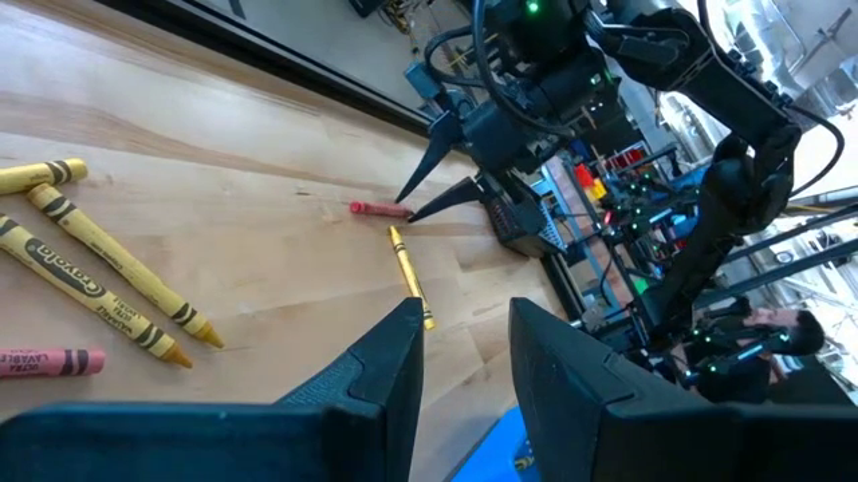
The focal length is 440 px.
In normalised coordinates running from -1 at the right edge to +1 at the left edge, is the yellow crayon at pixel (22, 245)'s horizontal coordinate positive or negative? positive
If the yellow crayon at pixel (22, 245) and the red crayon at pixel (362, 208) were accidentally swapped, on which side of the yellow crayon at pixel (22, 245) would the red crayon at pixel (362, 208) then be, left or right? left
If this image were shown on a transparent display and viewed from its back, is the pink crayon at pixel (22, 362) to the left or right of the red crayon at pixel (362, 208)? right
Splitting the photo into two halves along a vertical line through the gripper, is the pink crayon at pixel (22, 362) found in the left or right part? left
If a sonar at the camera pinged, whose echo would come back first, the red crayon at pixel (362, 208) or the yellow crayon at pixel (22, 245)? the yellow crayon
